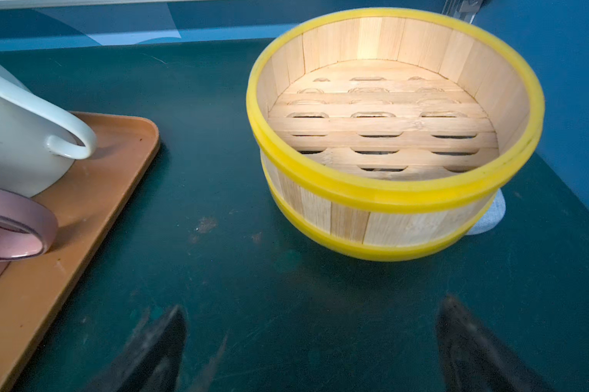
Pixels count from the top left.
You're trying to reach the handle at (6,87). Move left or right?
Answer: Should be left.
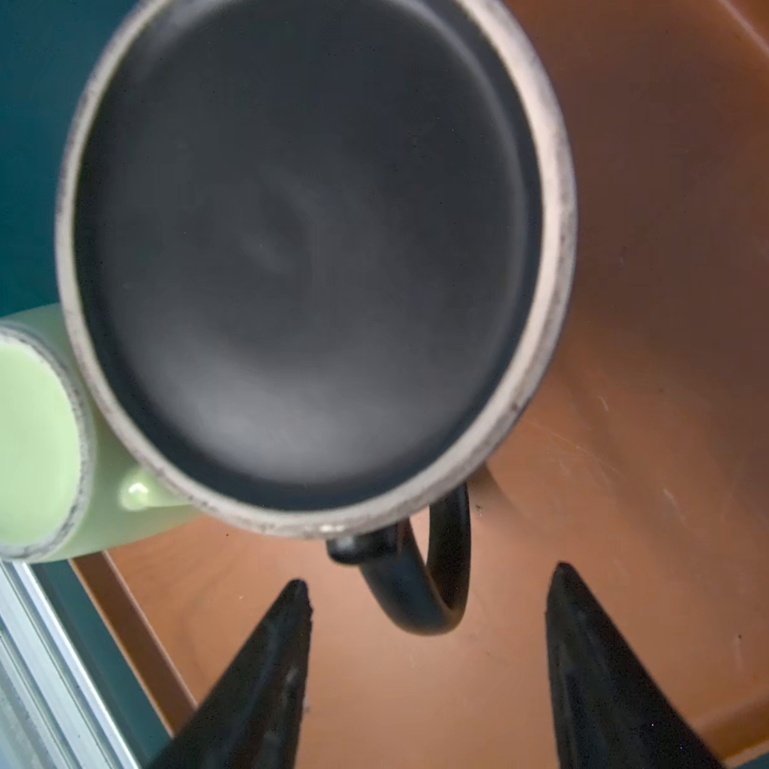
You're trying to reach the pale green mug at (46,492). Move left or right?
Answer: Should be left.
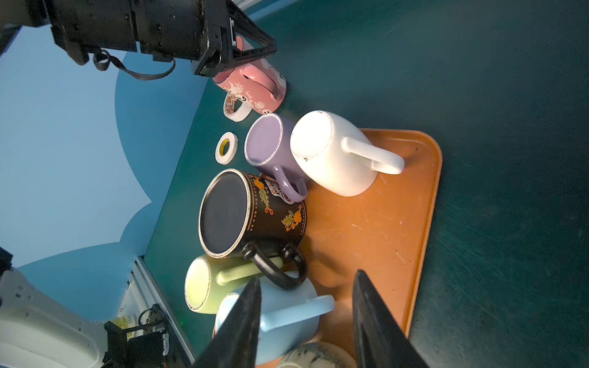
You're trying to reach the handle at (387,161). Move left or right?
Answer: Should be right.
